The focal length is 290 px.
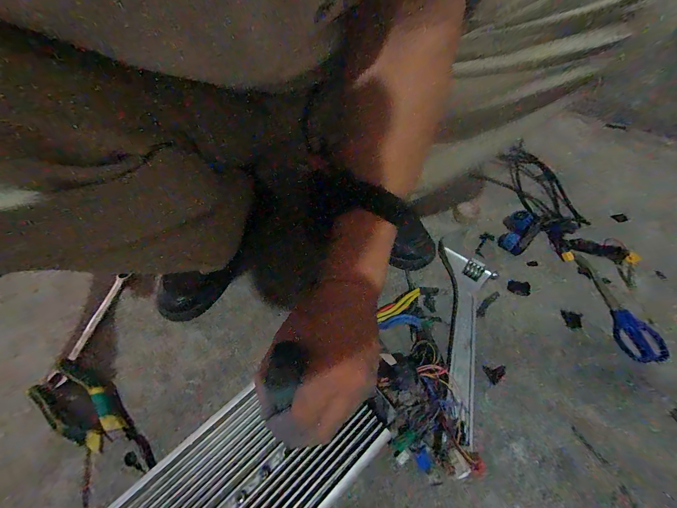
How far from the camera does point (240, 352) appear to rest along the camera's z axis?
1.369 ft

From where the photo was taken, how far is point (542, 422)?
0.368 m

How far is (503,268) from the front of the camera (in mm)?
493

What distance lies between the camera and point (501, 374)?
1.300ft

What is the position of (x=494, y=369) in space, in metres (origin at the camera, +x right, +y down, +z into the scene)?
(0.213, 0.158, 0.401)

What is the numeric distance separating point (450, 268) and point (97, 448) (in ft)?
1.719

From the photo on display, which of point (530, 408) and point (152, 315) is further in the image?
point (152, 315)

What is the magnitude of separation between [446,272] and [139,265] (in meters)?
0.494

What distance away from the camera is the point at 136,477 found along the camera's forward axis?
0.326 metres

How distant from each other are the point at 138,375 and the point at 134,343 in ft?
0.156

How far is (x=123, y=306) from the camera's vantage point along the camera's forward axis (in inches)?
17.69

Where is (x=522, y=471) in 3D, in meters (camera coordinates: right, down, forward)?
(0.212, 0.251, 0.339)

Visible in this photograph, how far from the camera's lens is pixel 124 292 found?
1.509 feet

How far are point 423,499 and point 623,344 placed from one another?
35.6 cm

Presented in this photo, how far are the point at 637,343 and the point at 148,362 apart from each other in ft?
2.255

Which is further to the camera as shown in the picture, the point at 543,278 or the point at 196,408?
the point at 543,278

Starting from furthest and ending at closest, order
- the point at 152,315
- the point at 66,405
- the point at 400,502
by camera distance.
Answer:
the point at 152,315, the point at 66,405, the point at 400,502

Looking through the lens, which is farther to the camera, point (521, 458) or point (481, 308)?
point (481, 308)

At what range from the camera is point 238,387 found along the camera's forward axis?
1.289ft

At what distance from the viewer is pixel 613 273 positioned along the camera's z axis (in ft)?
1.548

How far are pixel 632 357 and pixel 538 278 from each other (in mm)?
151

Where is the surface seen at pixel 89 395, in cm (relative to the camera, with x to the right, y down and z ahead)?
(-31.5, 17.8, 37.1)

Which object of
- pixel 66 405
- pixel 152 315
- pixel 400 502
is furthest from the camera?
pixel 152 315
